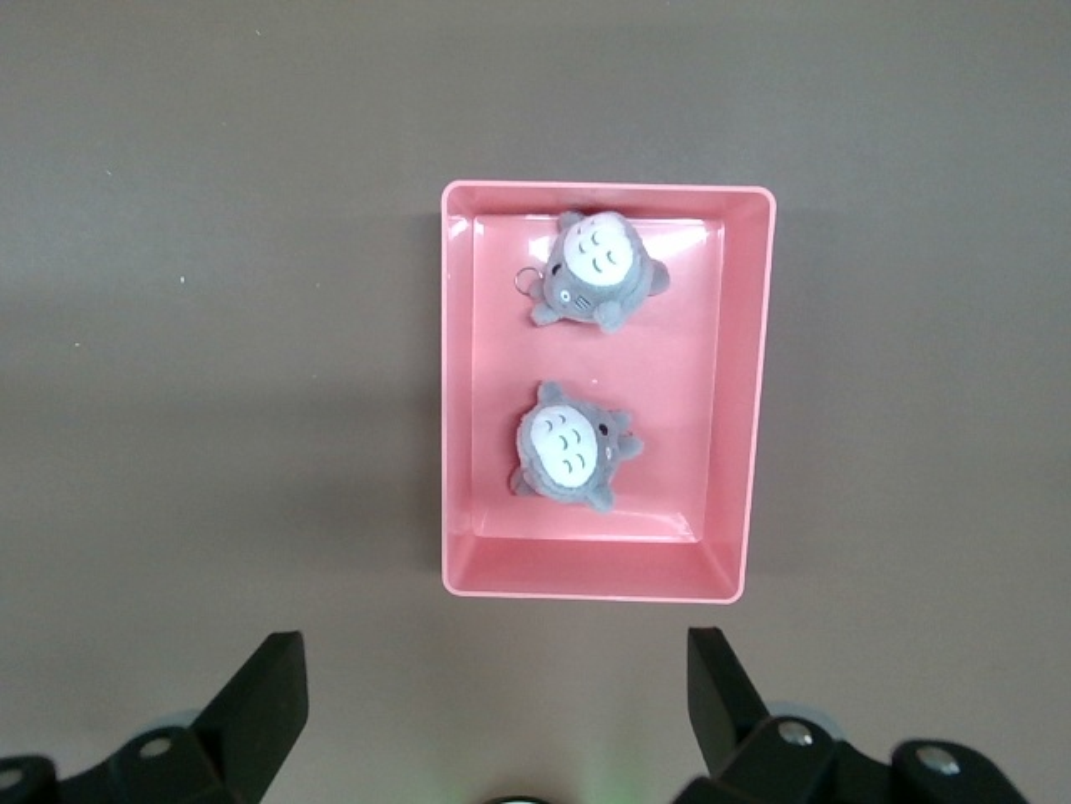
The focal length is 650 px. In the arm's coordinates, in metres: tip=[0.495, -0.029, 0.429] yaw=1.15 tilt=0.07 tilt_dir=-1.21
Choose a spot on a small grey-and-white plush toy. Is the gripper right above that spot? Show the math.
Small grey-and-white plush toy: pixel (574, 443)
Going straight down, the gripper lands at: (545, 397)
Error right in the picture ≈ 0.025 m
Error up in the picture ≈ -0.032 m
Picture right, in the arm's axes = (cos(yaw), sin(yaw)) = (cos(1.15), sin(1.15)) = (0.408, 0.913)
Picture up, in the arm's axes = (-sin(yaw), cos(yaw)) = (-0.913, 0.408)
Move = error right × picture right + error up × picture up = 0.025 × (0.408, 0.913) + (-0.032) × (-0.913, 0.408) = (0.039, 0.010) m
Target = tip + move = (0.495, -0.029) + (0.039, 0.010) = (0.534, -0.019) m
Length of the move = √(0.039² + 0.010²) = 0.040 m
Lined up (within 0.02 m)? 0.040 ≥ 0.02, so no
